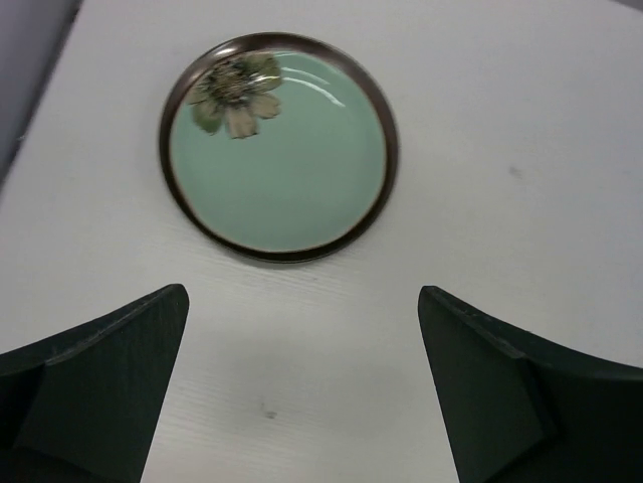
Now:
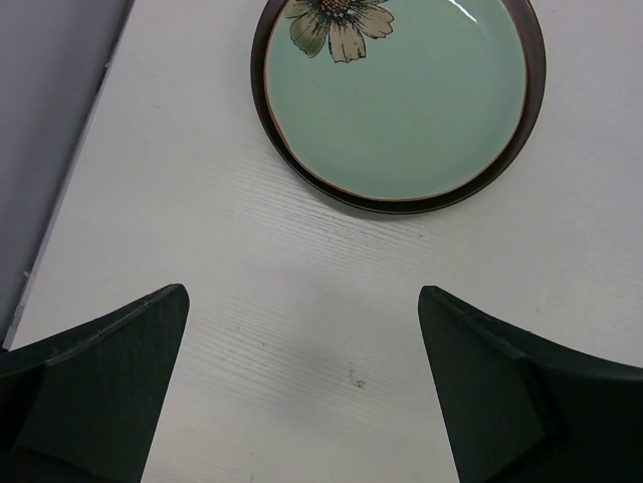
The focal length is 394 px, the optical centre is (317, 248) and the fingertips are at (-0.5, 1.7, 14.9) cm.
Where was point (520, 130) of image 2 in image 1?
[384, 189]
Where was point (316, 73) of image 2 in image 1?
[216, 148]
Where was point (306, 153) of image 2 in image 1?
[210, 216]
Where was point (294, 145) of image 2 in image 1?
[199, 209]
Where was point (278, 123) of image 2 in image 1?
[184, 191]
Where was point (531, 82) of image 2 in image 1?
[391, 151]
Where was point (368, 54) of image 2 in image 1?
[259, 132]
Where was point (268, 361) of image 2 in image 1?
[185, 404]
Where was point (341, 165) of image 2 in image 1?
[240, 224]
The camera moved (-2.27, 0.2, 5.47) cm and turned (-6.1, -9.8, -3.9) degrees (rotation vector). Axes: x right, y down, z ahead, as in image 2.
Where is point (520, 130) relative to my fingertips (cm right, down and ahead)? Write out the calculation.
In image 1: (384, 189)
Lens distortion: small
Corrected for the turn = (384, 189) rotated by (6.1, 9.8, 3.9) degrees = (464, 149)
Shift in x = 464 - 520 = -56 px
Pixels from centre = 464 - 317 = 147 px
Depth = (focal length · move right - pixels from centre · move ahead) / shift = (394 · (-2.27) - 147 · 5.47) / (-56) = (-894.38 - 804.09) / (-56) = -1698.47 / (-56) = 30.3 cm
Right of the camera ≈ 15.8 cm
Down from the camera ≈ -9.2 cm
From the fingertips = (right, down, depth) - fingertips = (15.8, -9.2, 30.3) - (-0.5, 1.7, 14.9) = (16.3, -10.9, 15.4) cm
If I closed now, would that point be between the fingertips? no
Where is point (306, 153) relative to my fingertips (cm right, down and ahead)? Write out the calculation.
In image 1: (210, 216)
Lens distortion: small
Corrected for the turn = (210, 216) rotated by (6.1, 9.8, 3.9) degrees = (283, 170)
Shift in x = 283 - 306 = -23 px
Pixels from centre = 283 - 317 = -34 px
Depth = (focal length · move right - pixels from centre · move ahead) / shift = (394 · (-2.27) - (-34) · 5.47) / (-23) = (-894.38 - (-185.98)) / (-23) = -708.4 / (-23) = 30.8 cm
Right of the camera = (x - centre x) · depth / focal length = (306 - 317) · 30.8 / 394 = -0.9 cm
Down from the camera = (y - centre y) · depth / focal length = (153 - 248) · 30.8 / 394 = -7.4 cm
From the fingertips = (right, down, depth) - fingertips = (-0.9, -7.4, 30.8) - (-0.5, 1.7, 14.9) = (-0.4, -9.1, 15.9) cm
If I closed now, would that point be between the fingertips? no
